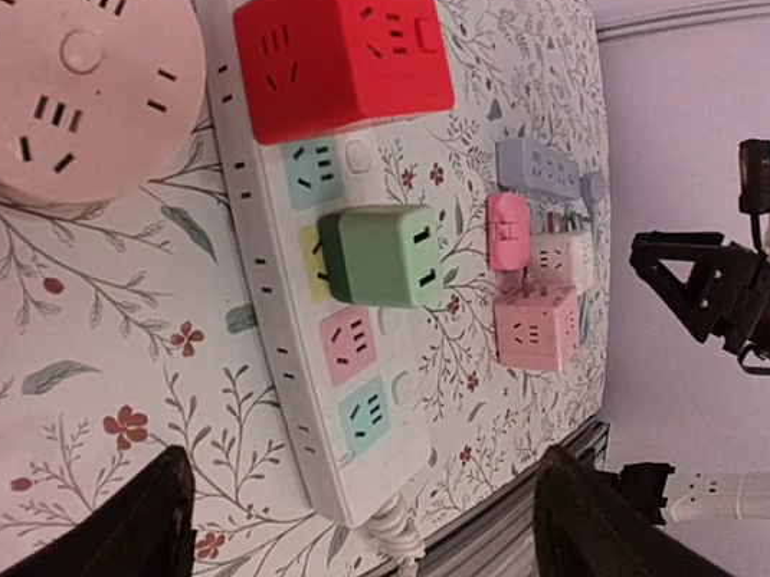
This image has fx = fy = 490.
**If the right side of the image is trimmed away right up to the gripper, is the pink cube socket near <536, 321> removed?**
Yes.

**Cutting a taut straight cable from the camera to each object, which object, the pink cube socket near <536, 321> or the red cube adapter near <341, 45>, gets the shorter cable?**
The red cube adapter.

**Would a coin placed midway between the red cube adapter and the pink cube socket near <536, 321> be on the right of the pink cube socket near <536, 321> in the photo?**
No.

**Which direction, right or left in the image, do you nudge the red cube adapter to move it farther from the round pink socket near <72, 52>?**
Right.

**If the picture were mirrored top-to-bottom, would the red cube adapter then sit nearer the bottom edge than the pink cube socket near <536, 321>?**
Yes.

